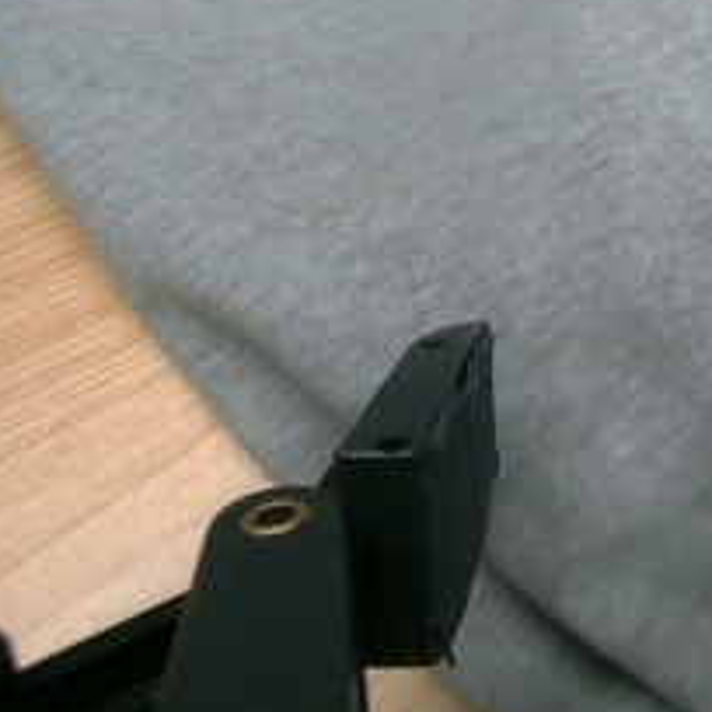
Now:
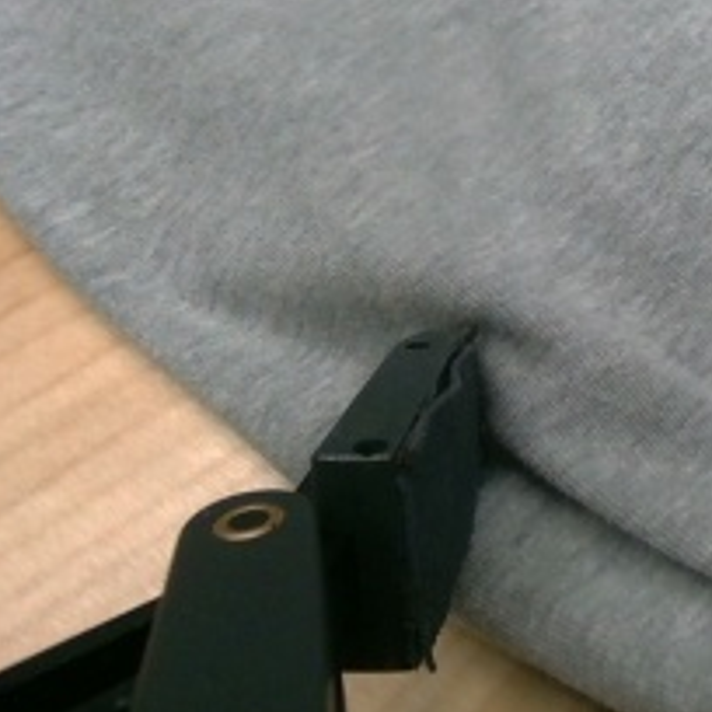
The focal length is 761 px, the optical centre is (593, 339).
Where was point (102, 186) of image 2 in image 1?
hidden
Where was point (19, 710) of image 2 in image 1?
on the gripper
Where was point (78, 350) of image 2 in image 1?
hidden
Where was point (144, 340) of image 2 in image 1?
hidden
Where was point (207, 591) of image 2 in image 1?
on the gripper
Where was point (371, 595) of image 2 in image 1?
on the gripper
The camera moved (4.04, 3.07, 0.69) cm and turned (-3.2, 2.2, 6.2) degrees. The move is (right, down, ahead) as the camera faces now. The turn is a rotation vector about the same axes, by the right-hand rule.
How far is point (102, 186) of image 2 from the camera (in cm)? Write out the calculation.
In image 1: hidden, so can't triangulate
Estimated depth: about 10.9 cm
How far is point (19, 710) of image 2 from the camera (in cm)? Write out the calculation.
In image 1: it moves with the camera, so can't triangulate
Estimated depth: about 5.6 cm
